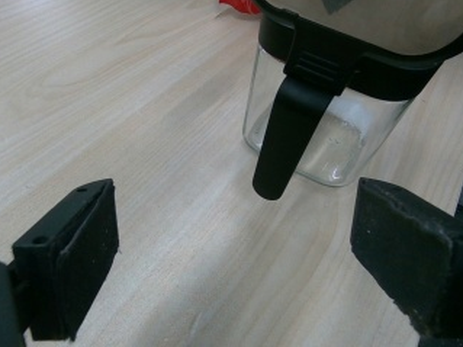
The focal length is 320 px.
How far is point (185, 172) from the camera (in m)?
0.181
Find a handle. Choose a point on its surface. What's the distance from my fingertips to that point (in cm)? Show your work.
Where the fingertips would meet: pixel (237, 193), depth ~ 11.4 cm
Handle: pixel (301, 103), depth ~ 11.6 cm
Ahead = object depth - fingertip depth = 11.6 - 11.4 = 0.2 cm
Right of the fingertips ~ 2.4 cm
Down from the fingertips ~ -3.3 cm
Straight-line distance = sqrt(ahead**2 + right**2 + down**2) = sqrt(0.2**2 + 2.4**2 + (-3.3)**2) = 4.1 cm
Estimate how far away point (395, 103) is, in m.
0.127
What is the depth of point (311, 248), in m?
0.158
